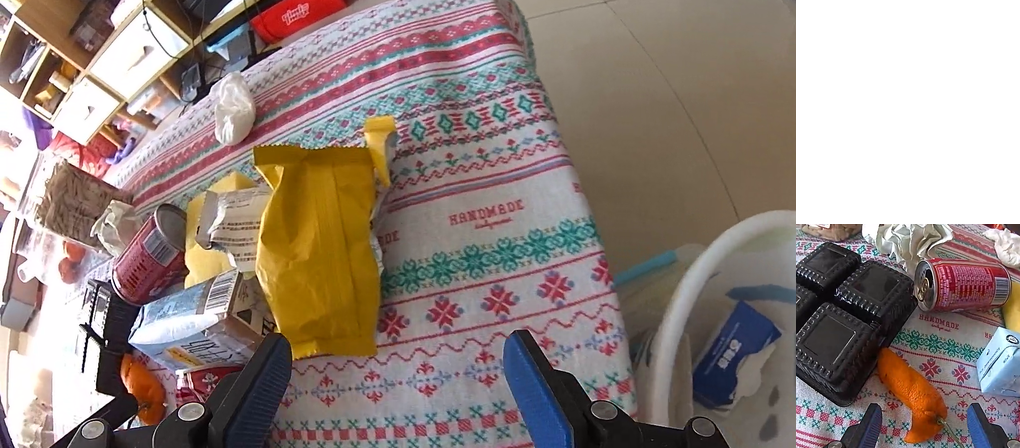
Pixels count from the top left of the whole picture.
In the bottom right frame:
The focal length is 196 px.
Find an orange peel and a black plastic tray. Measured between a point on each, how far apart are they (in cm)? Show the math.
Orange peel: at (913, 394), depth ≈ 13.0 cm
Black plastic tray: at (827, 322), depth ≈ 11.6 cm
Offset in the image plane ≈ 7.4 cm
Depth offset = 13.0 - 11.6 = 1.4 cm
Total distance = sqrt(offset in the image plane^2 + depth offset^2) = sqrt(7.4^2 + 1.4^2) = 7.5 cm
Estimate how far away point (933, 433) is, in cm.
13.6
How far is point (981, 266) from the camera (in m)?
0.162
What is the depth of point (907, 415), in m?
0.148
